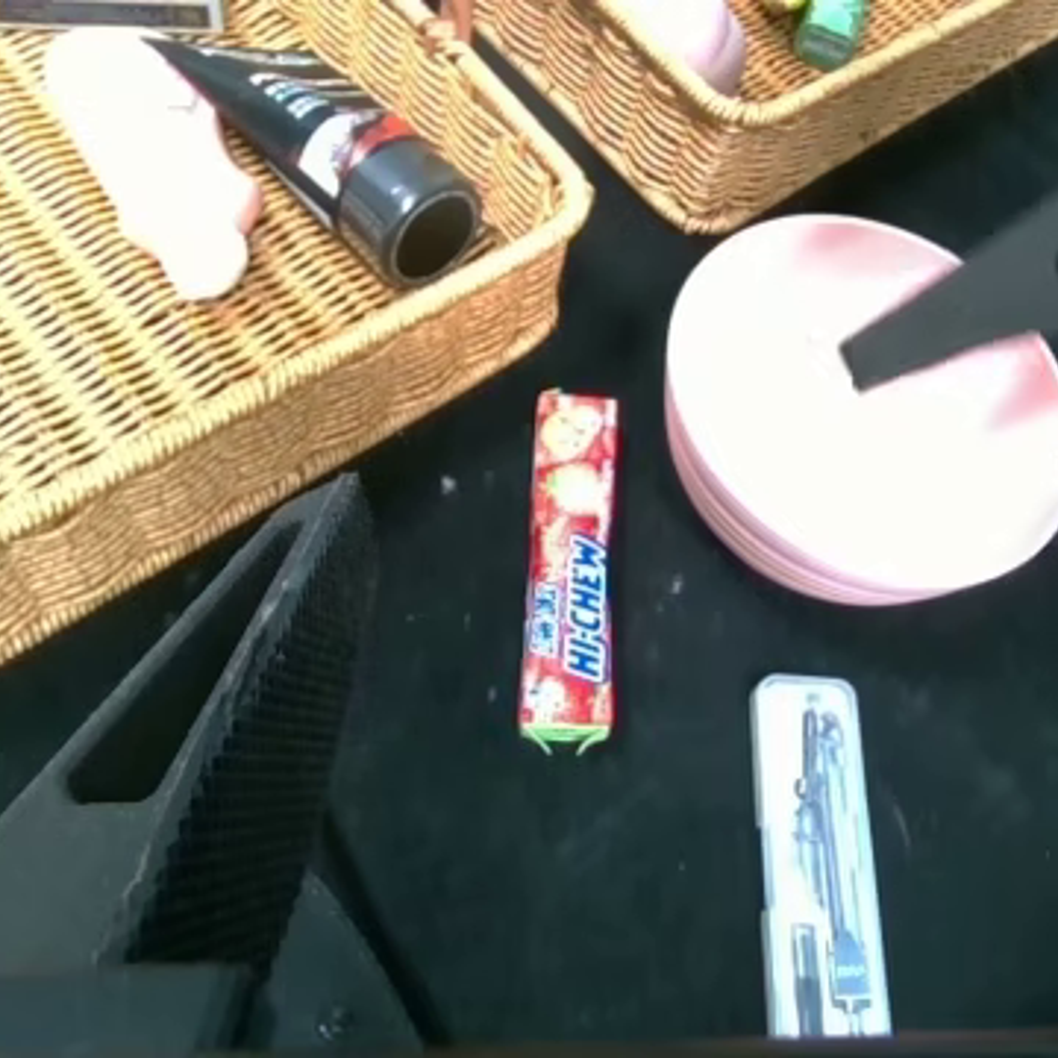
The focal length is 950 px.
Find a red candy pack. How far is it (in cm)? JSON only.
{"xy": [577, 421], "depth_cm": 34.7}
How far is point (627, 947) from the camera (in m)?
0.285
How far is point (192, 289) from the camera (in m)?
0.332
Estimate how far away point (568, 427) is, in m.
0.345
